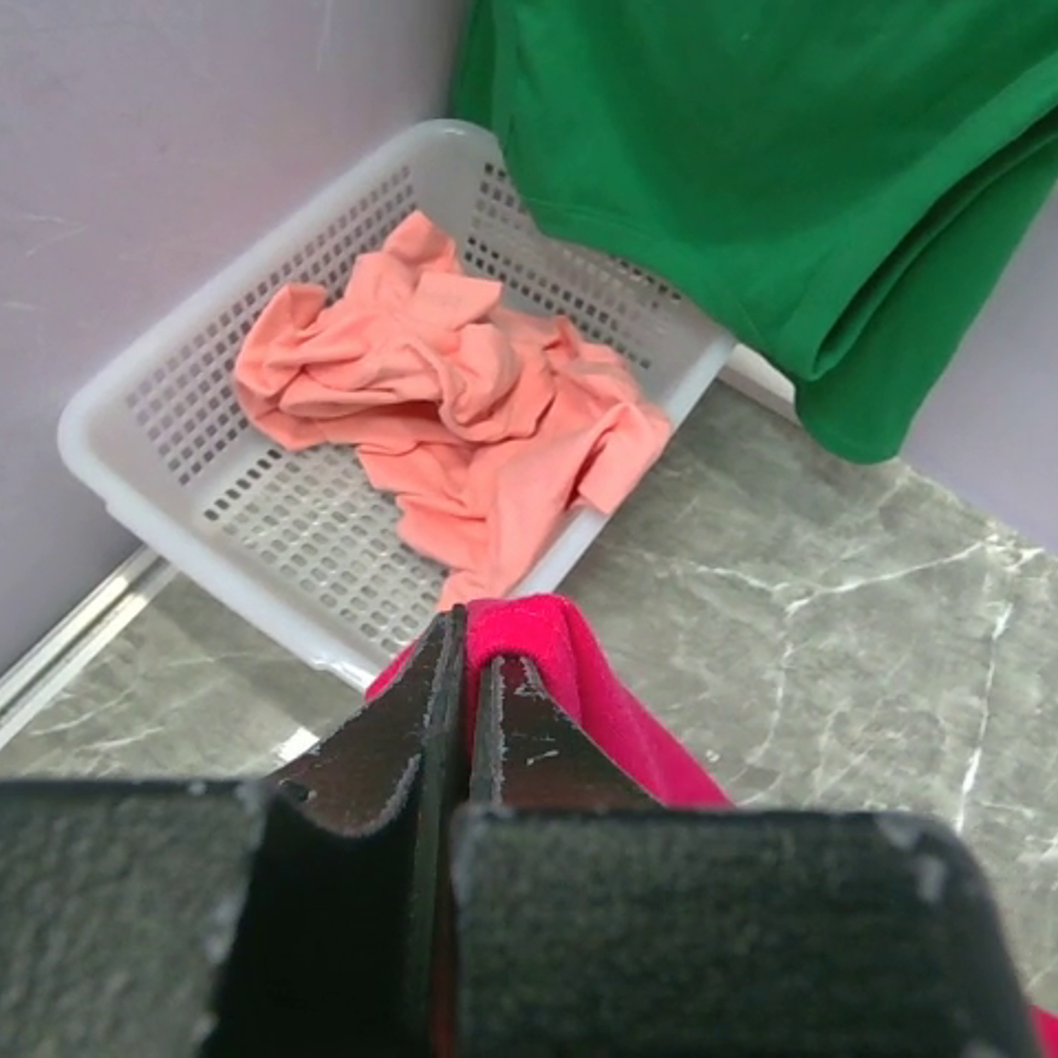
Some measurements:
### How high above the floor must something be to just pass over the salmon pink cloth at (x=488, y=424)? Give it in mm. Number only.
126

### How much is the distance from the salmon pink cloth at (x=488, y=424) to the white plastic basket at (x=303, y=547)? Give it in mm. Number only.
138

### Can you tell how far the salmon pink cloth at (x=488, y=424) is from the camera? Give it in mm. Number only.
542

